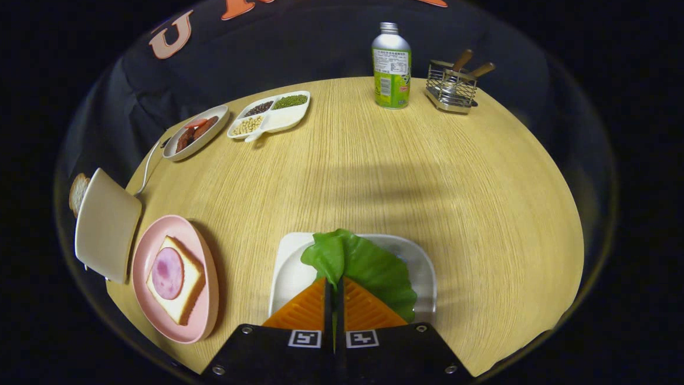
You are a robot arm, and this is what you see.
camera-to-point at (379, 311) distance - 3.4 inches.
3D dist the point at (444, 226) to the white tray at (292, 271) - 6.3 inches.
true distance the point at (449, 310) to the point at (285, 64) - 28.9 inches.
